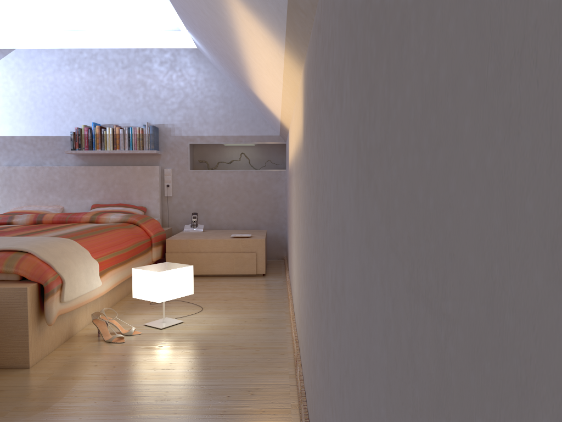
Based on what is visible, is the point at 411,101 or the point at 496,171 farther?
the point at 411,101

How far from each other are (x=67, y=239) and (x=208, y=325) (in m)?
0.93

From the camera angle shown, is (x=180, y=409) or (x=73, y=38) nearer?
(x=180, y=409)

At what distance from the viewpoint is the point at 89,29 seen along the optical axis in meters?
4.96

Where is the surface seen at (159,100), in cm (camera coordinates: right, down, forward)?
(-126, -115, 506)

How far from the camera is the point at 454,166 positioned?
278 millimetres

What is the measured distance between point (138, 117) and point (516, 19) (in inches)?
205

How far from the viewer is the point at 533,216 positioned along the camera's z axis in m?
0.19

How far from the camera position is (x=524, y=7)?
0.65 feet

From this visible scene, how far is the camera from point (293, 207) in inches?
117

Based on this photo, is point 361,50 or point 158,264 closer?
point 361,50

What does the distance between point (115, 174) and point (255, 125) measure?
153cm

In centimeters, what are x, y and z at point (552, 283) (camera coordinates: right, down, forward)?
(10, 3, 18)

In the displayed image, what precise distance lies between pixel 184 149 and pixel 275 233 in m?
1.30

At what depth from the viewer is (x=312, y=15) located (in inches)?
50.3

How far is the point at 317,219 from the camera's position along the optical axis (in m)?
1.22

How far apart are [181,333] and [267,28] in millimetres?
1642

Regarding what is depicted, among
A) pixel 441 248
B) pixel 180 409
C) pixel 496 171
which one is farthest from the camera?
pixel 180 409

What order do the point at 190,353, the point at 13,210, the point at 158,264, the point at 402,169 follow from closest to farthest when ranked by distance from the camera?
the point at 402,169
the point at 190,353
the point at 158,264
the point at 13,210

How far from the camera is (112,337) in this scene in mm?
2539

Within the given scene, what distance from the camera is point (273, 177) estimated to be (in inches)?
202

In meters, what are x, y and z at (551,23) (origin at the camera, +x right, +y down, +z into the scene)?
(0.10, -0.07, 0.18)

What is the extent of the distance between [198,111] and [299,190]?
10.5 feet
